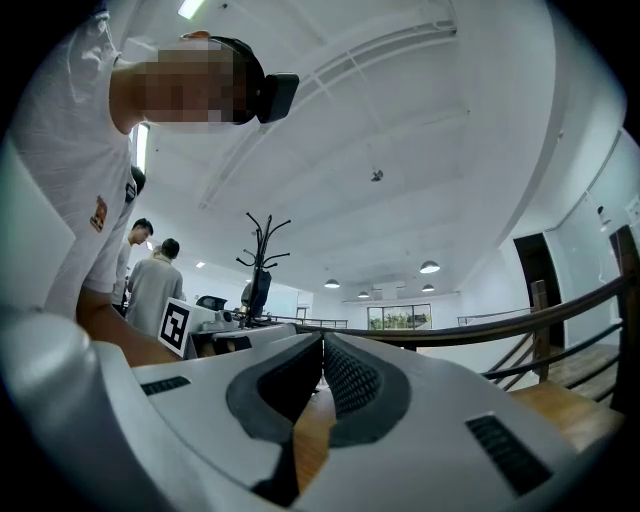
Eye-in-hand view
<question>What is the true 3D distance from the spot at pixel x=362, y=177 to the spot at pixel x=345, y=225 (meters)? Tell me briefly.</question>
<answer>Approximately 1.90 m.</answer>
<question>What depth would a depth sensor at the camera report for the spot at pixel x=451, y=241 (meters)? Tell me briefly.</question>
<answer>The spot at pixel x=451, y=241 sits about 4.92 m away.</answer>
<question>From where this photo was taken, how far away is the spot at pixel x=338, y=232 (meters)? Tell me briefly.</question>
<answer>That's 5.40 m.</answer>
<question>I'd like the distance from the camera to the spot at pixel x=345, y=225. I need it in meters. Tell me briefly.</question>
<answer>Somewhere near 5.06 m.</answer>
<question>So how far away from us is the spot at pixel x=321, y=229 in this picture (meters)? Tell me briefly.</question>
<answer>Around 5.35 m.</answer>
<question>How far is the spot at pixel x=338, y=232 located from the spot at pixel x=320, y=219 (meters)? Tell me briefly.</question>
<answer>~0.89 m</answer>
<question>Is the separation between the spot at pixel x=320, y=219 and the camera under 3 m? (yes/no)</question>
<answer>No.</answer>
